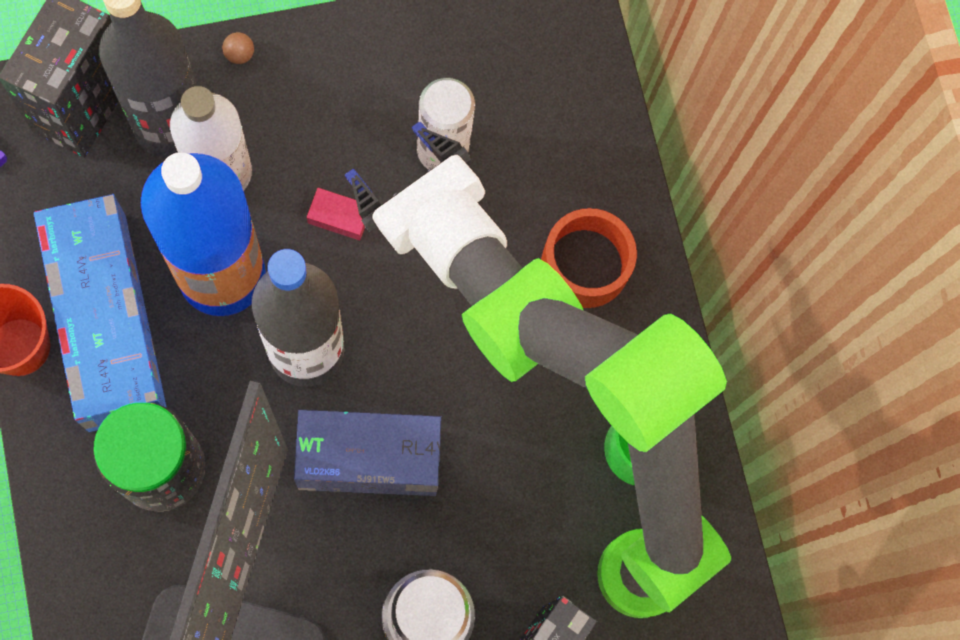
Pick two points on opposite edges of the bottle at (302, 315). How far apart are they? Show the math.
Real size ≈ 7.3 cm
Edges: (259, 331), (338, 304)
Size in pixels = √((338 − 259)² + (331 − 304)²) = 83 px
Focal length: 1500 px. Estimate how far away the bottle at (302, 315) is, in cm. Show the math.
Depth = focal length × real size / size in pixels = 1500 × 7.3 / 83 = 131.9 cm
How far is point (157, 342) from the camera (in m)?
1.503
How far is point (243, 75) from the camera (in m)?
1.577
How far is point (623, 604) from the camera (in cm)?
143.3
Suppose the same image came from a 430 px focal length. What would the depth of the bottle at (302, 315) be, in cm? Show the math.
Depth = focal length × real size / size in pixels = 430 × 7.3 / 83 = 37.8 cm
